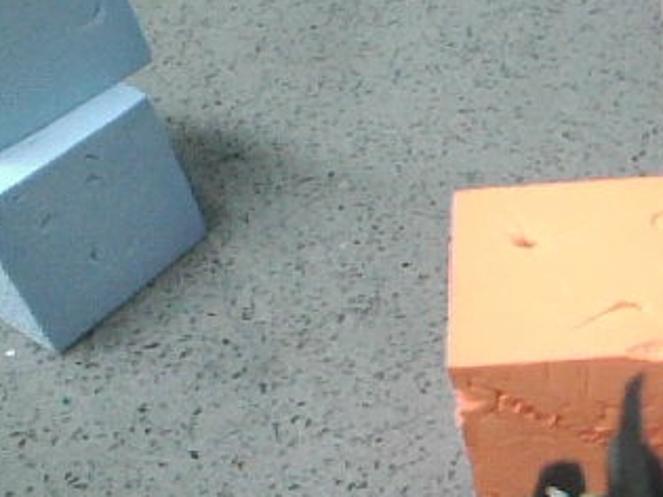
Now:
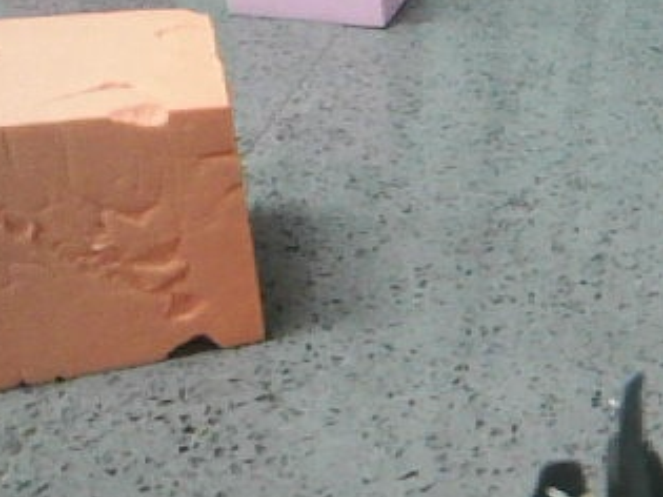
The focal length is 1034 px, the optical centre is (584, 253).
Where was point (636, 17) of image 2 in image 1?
out of view
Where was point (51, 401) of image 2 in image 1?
out of view
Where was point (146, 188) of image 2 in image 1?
[644, 397]
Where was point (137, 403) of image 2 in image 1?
out of view
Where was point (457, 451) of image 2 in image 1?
out of view
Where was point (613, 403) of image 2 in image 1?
out of view
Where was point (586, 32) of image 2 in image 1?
out of view
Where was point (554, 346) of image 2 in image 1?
out of view
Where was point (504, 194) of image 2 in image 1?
out of view
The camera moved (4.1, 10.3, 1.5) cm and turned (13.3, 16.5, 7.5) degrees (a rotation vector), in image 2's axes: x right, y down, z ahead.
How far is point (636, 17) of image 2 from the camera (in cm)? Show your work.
Match in image 1: out of view, so can't triangulate
Estimated depth ≈ 43.5 cm
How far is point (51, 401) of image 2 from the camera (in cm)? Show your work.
Match in image 1: out of view, so can't triangulate
Estimated depth ≈ 21.7 cm
